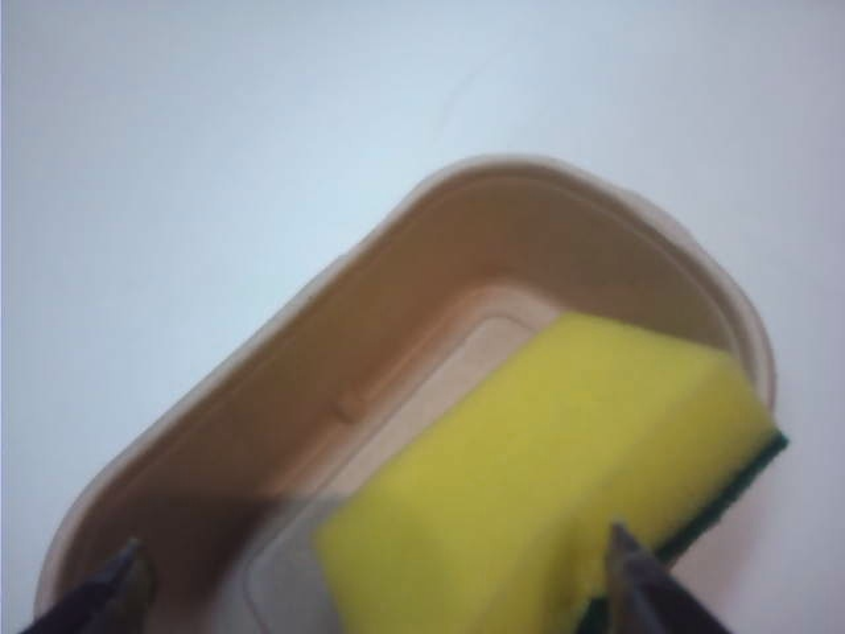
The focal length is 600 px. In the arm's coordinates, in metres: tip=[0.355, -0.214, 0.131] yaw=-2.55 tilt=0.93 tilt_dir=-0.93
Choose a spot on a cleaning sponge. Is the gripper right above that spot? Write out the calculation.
Cleaning sponge: pixel (609, 422)
Where the gripper would land: (404, 568)
Offset right in the image ≈ 0.047 m
Offset up in the image ≈ 0.032 m
Image right, in the arm's axes = (cos(yaw), sin(yaw)) = (cos(-2.55), sin(-2.55)) = (-0.830, -0.558)
Image up, in the arm's axes = (-sin(yaw), cos(yaw)) = (0.558, -0.830)
Move = offset right × image right + offset up × image up = 0.047 × (-0.830, -0.558) + 0.032 × (0.558, -0.830) = (-0.021, -0.053) m
New position = tip + move = (0.355, -0.214) + (-0.021, -0.053) = (0.334, -0.267) m
Distance to move = √((-0.021)² + (-0.053)²) = 0.057 m
Lined up (within 0.02 m)? 0.057 ≥ 0.02, so no
